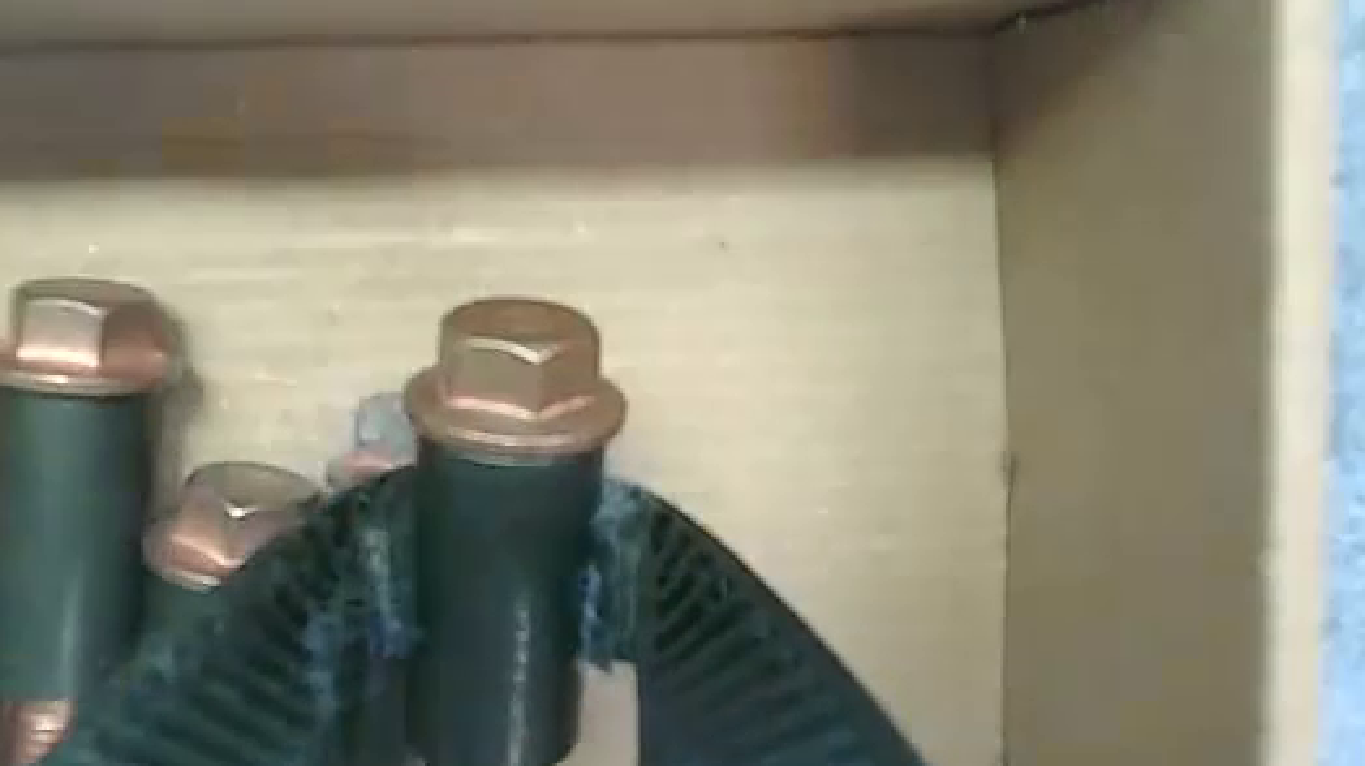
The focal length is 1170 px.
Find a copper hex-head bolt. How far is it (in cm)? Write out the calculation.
Pixel: (517, 386)
Endpoints: (422, 370), (612, 383)
Size in the image = sqrt((612 - 422)**2 + (383 - 370)**2) = 190 px
Real size ~ 1.8 cm
Depth = focal length * real size / size in the image = 1170 * 1.8 / 190 = 11.1 cm
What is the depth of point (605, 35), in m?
0.132
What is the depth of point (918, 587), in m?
0.145
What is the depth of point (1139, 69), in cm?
11.4
